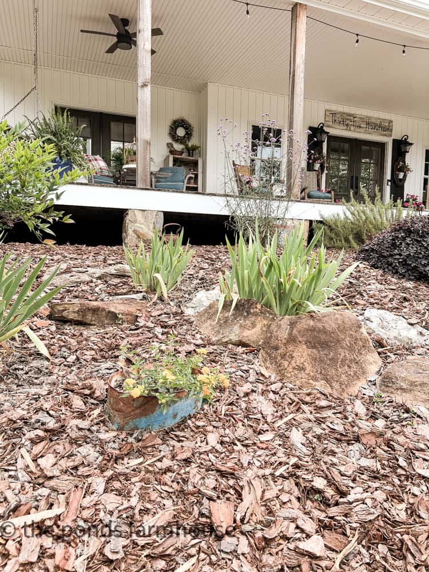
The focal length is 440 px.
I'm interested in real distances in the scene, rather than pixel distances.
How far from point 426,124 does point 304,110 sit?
346 cm

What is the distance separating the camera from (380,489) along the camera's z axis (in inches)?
63.8

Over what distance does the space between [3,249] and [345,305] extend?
317cm

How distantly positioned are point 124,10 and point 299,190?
11.9 feet

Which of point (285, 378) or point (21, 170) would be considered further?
point (285, 378)

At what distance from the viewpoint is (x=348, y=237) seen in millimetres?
5266

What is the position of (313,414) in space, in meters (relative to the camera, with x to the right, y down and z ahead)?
(0.45, 0.59, 2.00)

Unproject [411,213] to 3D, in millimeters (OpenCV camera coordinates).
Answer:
(2515, -924, 5586)

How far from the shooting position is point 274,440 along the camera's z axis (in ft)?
5.95

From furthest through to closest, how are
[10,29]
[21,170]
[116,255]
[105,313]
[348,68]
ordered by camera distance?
[348,68] → [10,29] → [116,255] → [105,313] → [21,170]

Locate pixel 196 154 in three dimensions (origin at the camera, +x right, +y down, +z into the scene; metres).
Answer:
(-0.37, -2.73, 9.10)

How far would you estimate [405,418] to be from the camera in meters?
2.03

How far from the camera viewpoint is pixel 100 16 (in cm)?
638

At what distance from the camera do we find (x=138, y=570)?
127cm

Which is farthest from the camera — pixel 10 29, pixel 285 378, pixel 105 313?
pixel 10 29

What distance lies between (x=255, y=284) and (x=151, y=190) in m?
2.66

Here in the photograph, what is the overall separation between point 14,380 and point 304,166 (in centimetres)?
755

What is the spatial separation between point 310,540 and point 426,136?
37.6 ft

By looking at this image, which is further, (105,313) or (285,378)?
(105,313)

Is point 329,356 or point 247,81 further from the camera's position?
point 247,81

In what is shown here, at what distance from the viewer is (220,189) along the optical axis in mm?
9086

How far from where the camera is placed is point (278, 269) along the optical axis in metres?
2.48

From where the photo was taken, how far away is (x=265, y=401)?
2062 mm
